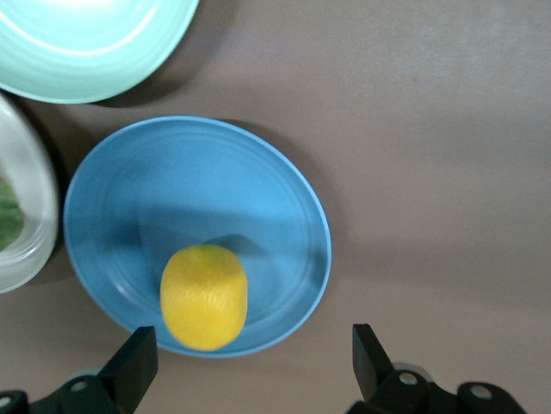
Tell me whether the yellow-orange lemon sits left of the fingers. Write 1 for yes and 0 for no.
Answer: 1
The blue plate at 197,194: lateral and vertical shift needed to align the TCP in metres? Roughly is fine. Positive means left and up.
Answer: [0.05, 0.06]
displacement to the empty mint-green plate at 86,44, fingertip origin, gripper axes
Answer in metres. Roughly is fine. Positive means left and up and forward.
Answer: [0.11, 0.16, 0.06]
What distance is the blue plate at 197,194 from the camera at in metres? Roughly is fine.
Answer: 0.25
How far in front of the end effector tip, along its axis, is the yellow-orange lemon in metres? Roughly is fine.
Answer: 0.05
